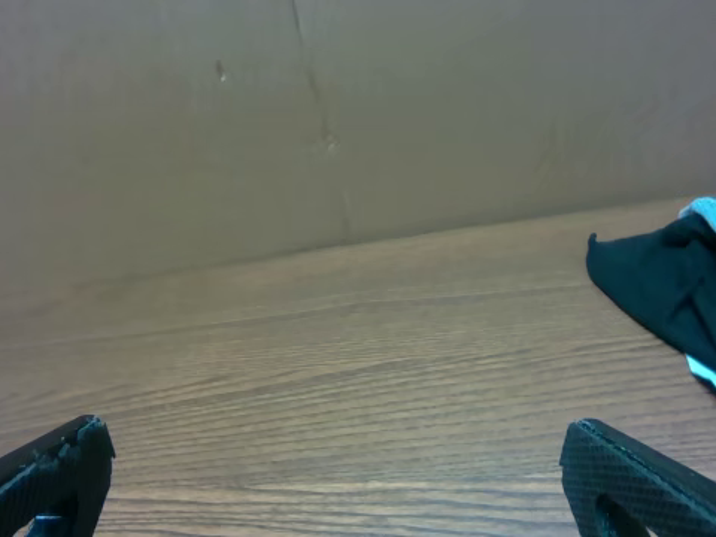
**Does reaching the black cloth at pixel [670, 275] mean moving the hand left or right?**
Right

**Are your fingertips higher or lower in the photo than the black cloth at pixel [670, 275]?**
Lower

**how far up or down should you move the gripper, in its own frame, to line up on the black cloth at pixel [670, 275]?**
Down: 10.5 centimetres

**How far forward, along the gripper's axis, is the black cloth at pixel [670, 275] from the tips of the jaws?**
30.0 centimetres

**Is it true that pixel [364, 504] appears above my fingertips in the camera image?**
No

